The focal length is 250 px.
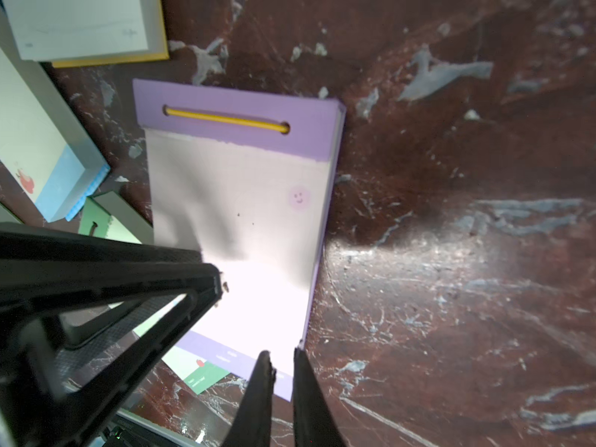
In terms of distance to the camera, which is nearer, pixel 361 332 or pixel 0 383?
pixel 0 383

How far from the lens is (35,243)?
3.42 inches

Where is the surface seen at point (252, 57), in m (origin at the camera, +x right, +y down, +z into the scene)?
(-0.019, -0.064, 0.103)

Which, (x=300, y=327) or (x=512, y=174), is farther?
(x=300, y=327)

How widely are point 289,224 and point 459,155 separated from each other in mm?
66

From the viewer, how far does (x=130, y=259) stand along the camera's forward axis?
108 mm

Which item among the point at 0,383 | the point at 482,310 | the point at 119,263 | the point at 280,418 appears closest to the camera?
the point at 0,383

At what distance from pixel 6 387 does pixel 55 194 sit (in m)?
0.157

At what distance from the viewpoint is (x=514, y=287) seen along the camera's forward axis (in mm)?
106

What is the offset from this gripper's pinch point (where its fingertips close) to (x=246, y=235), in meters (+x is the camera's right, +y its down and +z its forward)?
(-0.018, -0.044, 0.019)

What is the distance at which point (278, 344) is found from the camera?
132 mm

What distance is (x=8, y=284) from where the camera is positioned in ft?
0.191

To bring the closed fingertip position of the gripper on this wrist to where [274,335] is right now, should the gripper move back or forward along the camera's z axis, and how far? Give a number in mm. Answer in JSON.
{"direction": "forward", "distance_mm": 34}

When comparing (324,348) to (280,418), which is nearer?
(324,348)

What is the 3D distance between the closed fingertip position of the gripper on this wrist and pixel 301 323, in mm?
28

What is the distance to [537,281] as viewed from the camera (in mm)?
102

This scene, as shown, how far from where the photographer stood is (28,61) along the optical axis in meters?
0.136

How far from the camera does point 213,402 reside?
0.239 meters

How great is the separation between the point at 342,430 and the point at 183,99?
0.218 m

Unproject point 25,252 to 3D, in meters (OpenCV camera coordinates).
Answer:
(-0.100, 0.010, 0.086)

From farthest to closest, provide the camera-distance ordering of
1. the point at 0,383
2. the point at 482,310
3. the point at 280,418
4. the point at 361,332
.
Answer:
the point at 280,418
the point at 361,332
the point at 482,310
the point at 0,383

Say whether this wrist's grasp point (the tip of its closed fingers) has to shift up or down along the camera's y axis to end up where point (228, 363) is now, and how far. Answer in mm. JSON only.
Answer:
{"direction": "down", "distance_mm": 28}

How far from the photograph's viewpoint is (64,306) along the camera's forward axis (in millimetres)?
68

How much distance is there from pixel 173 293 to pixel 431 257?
10.8 centimetres

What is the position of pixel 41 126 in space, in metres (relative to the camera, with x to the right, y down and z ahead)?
(-0.159, -0.056, 0.143)

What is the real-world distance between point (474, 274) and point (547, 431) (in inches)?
3.34

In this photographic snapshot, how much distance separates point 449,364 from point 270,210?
113mm
